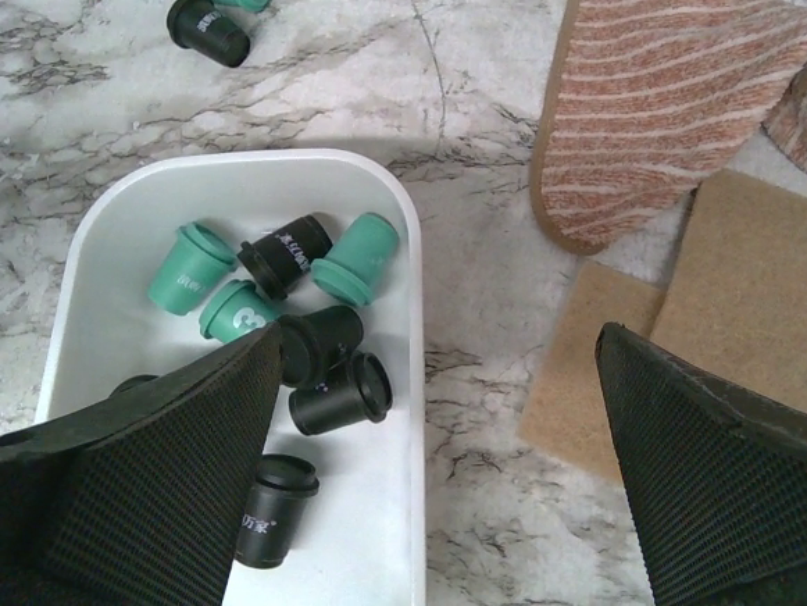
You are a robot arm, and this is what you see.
Suppose the black stubby coffee capsule @ column 279, row 257 stays put and the gripper edges left from the camera's view. Does the gap between them shrink?
Answer:
yes
Which answer, left or right, is the mistaken side of the gripper where the black stubby coffee capsule @ column 279, row 257 sits in the camera view?
Answer:
right
